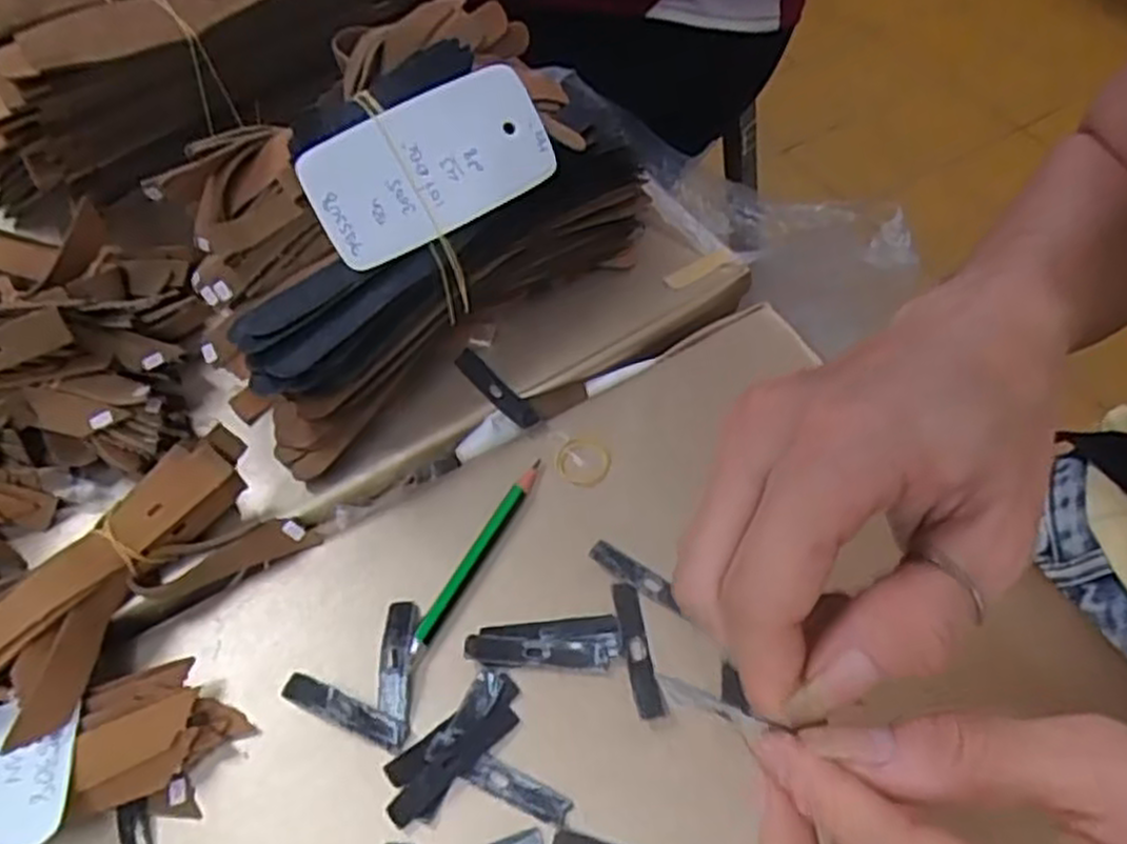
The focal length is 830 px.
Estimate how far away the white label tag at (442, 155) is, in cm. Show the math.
Edge pixels: (318, 221), (537, 111)
Actual size across the view ≈ 10.2 cm
Size in the image = √((537 − 318)² + (221 − 111)²) = 245 px
Depth = focal length × actual size / size in the image = 830 × 10.2 / 245 = 34.6 cm
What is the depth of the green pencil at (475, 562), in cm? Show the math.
Edge pixels: (539, 460), (410, 654)
Actual size across the view ≈ 9.4 cm
Size in the image = √((539 − 410)² + (654 − 460)²) = 233 px
Depth = focal length × actual size / size in the image = 830 × 9.4 / 233 = 33.5 cm
